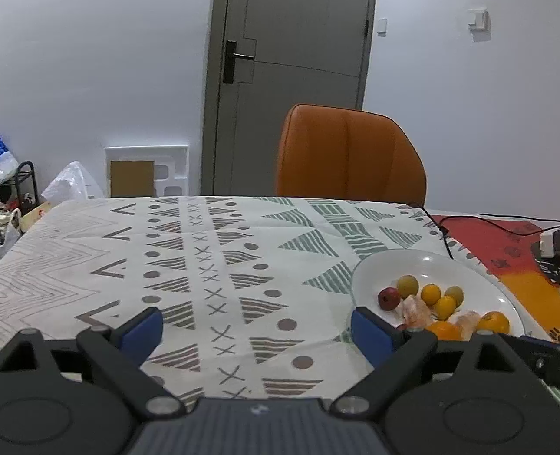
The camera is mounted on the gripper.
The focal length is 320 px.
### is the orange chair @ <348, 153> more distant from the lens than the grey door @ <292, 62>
no

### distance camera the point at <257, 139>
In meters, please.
1.694 meters

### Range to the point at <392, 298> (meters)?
0.317 meters

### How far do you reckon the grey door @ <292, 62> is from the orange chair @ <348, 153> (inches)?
37.9 inches

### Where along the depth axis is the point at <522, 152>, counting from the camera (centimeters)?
78.3 centimeters

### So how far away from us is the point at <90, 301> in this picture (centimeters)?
27.0 centimeters

